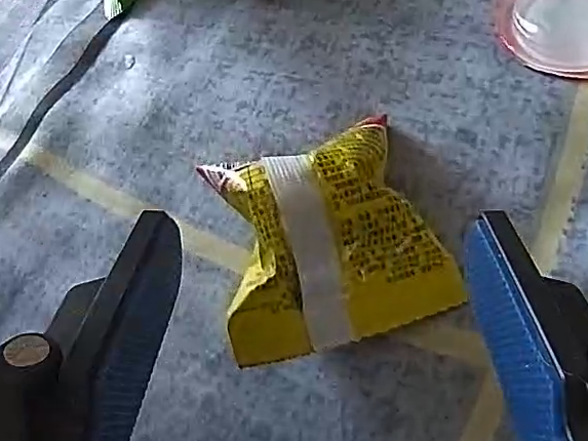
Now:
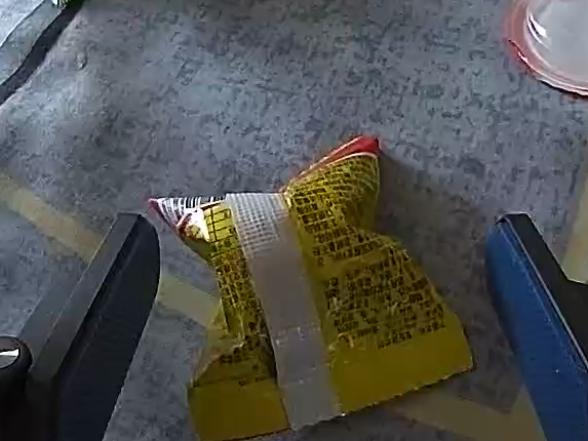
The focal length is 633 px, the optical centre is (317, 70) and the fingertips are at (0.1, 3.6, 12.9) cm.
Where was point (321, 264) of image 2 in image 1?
[338, 207]
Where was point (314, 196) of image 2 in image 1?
[332, 155]
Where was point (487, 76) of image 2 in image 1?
[479, 62]
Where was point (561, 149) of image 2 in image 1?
[542, 120]
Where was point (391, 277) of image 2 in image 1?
[396, 220]
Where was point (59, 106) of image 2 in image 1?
[110, 99]
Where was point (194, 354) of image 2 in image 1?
[232, 293]
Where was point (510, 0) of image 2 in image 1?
[500, 0]
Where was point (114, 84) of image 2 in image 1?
[159, 79]
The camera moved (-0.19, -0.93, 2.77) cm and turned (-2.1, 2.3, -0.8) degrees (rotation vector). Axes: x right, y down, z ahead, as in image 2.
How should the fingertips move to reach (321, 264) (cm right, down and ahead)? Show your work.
In image 1: (338, 207)
Lens distortion: small
With the camera's turn undone = (338, 207) rotated by (2.1, -2.3, 0.8) degrees = (311, 183)
Parallax in y = 183 - 264 = -81 px
Pixels from centre = 183 - 70 = 113 px
Depth = (focal length * move down - pixels from centre * move ahead) / parallax = (633 * (-0.93) - 113 * 2.77) / (-81) = (-588.69 - 313.01) / (-81) = -901.7 / (-81) = 11.1 cm
Right of the camera = (x - centre x) * depth / focal length = (321 - 317) * 11.1 / 633 = 0.1 cm
Down from the camera = (y - centre y) * depth / focal length = (264 - 70) * 11.1 / 633 = 3.4 cm
From the fingertips = (right, down, depth) - fingertips = (0.1, 3.4, 11.1) - (0.1, 3.6, 12.9) = (0.0, -0.2, -1.8) cm
Would closing now pinch that exact spot? yes
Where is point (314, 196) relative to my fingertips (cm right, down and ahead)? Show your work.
In image 1: (332, 155)
Lens distortion: small
With the camera's turn undone = (332, 155) rotated by (2.1, -2.3, 0.8) degrees = (306, 131)
Parallax in y = 131 - 196 = -65 px
Pixels from centre = 131 - 70 = 61 px
Depth = (focal length * move down - pixels from centre * move ahead) / parallax = (633 * (-0.93) - 61 * 2.77) / (-65) = (-588.69 - 168.97) / (-65) = -757.66 / (-65) = 11.7 cm
Right of the camera = (x - centre x) * depth / focal length = (314 - 317) * 11.7 / 633 = -0.1 cm
Down from the camera = (y - centre y) * depth / focal length = (196 - 70) * 11.7 / 633 = 2.3 cm
From the fingertips = (right, down, depth) - fingertips = (-0.1, 2.3, 11.7) - (0.1, 3.6, 12.9) = (-0.2, -1.3, -1.2) cm
Would closing now pinch that exact spot? maybe
